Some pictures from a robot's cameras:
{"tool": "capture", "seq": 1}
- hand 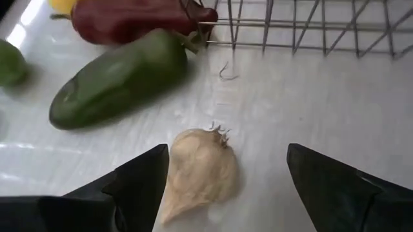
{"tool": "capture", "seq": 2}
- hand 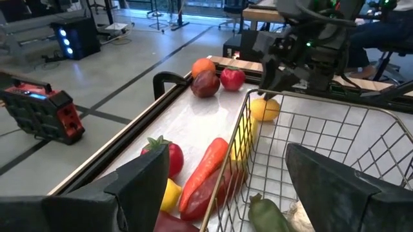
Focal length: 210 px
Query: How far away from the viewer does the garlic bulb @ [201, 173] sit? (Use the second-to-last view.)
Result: 0.109 metres.
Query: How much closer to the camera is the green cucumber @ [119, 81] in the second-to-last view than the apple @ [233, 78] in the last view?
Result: 0.418 metres.
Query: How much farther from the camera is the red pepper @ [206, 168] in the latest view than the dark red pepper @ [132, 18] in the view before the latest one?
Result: 0.164 metres.
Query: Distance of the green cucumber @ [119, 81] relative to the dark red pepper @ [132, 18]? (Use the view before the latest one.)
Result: 0.062 metres.
